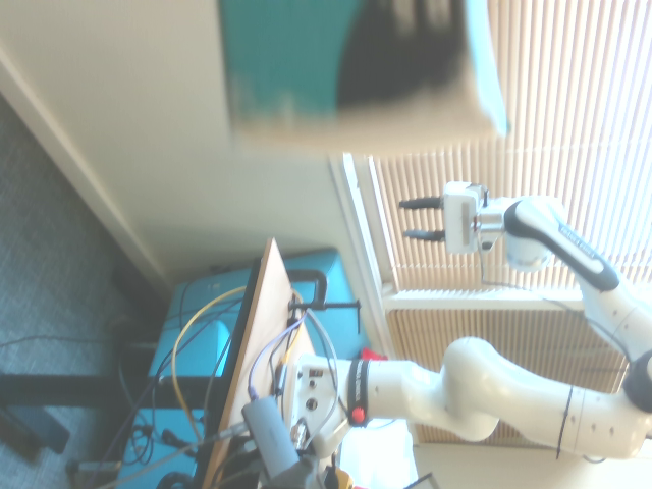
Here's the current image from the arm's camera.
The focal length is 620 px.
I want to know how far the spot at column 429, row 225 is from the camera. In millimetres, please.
Depth: 1661 millimetres.
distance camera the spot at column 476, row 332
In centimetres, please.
It's roughly 194.8 centimetres from the lens.
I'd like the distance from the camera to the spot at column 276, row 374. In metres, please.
Close to 1.023 metres.
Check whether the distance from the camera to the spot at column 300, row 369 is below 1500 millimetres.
yes
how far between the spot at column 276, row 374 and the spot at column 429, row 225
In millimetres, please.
I get 780 millimetres.
